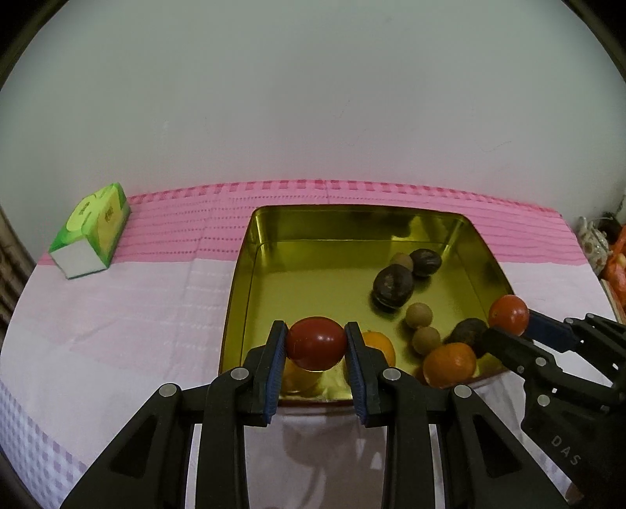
I need to know if point (421, 113) is closer than 400 mm to the camera. (Y/N) -> Y.
hey which is further back, point (314, 418) or point (493, 190)
Reply in plain English. -> Between point (314, 418) and point (493, 190), the more distant from the lens is point (493, 190).
Determine the additional camera distance of point (267, 268) over point (455, 395). Reply in plain English. -> Taking point (455, 395) as the reference, point (267, 268) is farther away by 175 mm.
What depth would a depth sensor at the camera report for point (400, 70)? Reply in plain English. -> The picture puts point (400, 70) at a depth of 225 mm.
What's the 3D distance point (493, 190) to point (455, 395)? Reply in plain English. -> Straight-line distance, point (493, 190) to point (455, 395): 451 mm.
So how far away from us is point (180, 263) in this picture? Reply in plain English. -> In this image, the depth of point (180, 263) is roughly 240 mm.
